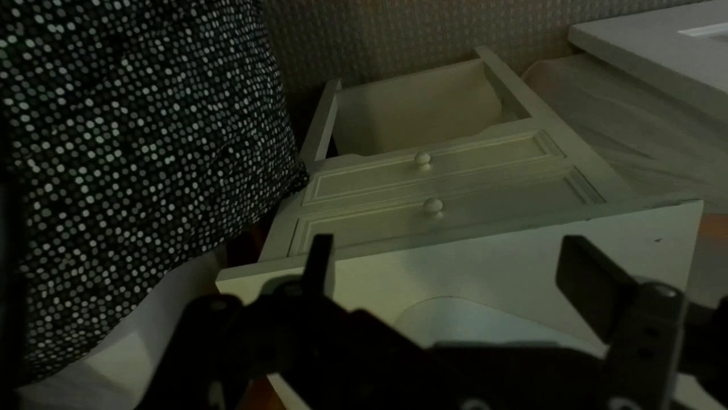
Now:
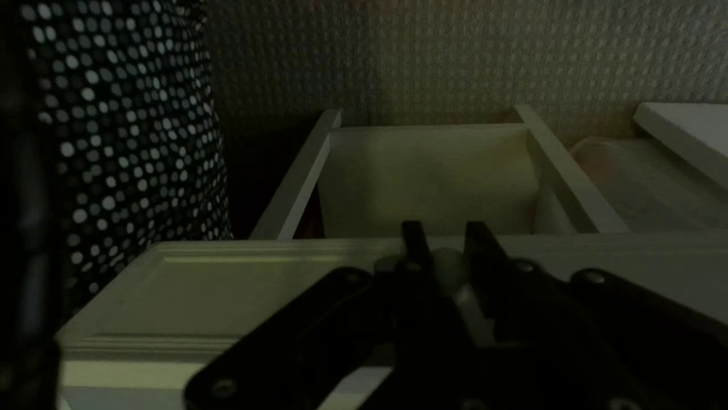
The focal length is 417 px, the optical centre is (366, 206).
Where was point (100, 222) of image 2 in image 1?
[242, 111]
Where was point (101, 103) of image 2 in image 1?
[234, 54]
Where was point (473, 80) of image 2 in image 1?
[438, 34]
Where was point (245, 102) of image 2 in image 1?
hidden
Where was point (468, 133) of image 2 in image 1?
[440, 74]
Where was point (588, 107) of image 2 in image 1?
[531, 38]
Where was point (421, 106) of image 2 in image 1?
[402, 63]
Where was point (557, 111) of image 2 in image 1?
[508, 46]
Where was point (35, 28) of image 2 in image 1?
[210, 22]
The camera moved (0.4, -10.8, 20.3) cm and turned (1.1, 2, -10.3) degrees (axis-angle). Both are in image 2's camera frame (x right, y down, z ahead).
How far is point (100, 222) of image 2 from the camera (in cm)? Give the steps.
In image 1: (242, 111)
Lens distortion: small
Without the rotation = (242, 111) rotated by (-1.1, -2, 10.3) degrees = (245, 96)
Shift in x = 245 - 100 = 145 px
Pixels from centre = 245 - 366 = -121 px
Depth = (focal length × move right - pixels from centre × move ahead) / shift = (417 × 0.4 - (-121) × 20.3) / 145 = (166.8 - (-2456.3)) / 145 = 2623.1 / 145 = 18.1 cm
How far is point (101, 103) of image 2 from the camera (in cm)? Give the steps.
In image 1: (234, 54)
Lens distortion: small
Without the rotation = (234, 54) rotated by (-1.1, -2, 10.3) degrees = (248, 39)
Shift in x = 248 - 101 = 147 px
Pixels from centre = 248 - 366 = -118 px
Depth = (focal length × move right - pixels from centre × move ahead) / shift = (417 × 0.4 - (-118) × 20.3) / 147 = (166.8 - (-2395.4)) / 147 = 2562.2 / 147 = 17.4 cm
